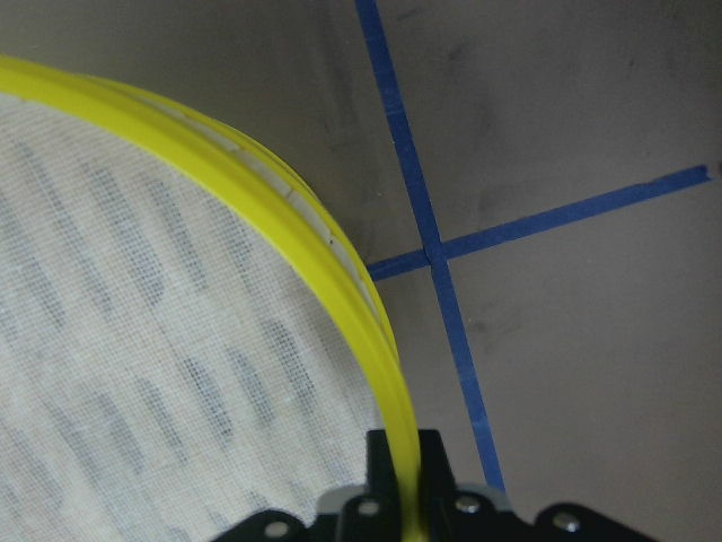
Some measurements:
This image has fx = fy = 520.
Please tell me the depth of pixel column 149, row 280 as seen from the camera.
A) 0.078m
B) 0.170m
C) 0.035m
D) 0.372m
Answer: B
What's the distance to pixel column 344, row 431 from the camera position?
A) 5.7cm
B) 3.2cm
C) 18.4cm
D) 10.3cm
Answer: C
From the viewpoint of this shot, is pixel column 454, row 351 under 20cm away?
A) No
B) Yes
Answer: A
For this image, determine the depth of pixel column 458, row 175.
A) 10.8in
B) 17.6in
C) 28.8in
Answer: A
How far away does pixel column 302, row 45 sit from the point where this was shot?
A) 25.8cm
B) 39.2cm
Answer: A
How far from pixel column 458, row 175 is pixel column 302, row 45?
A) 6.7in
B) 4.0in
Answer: B
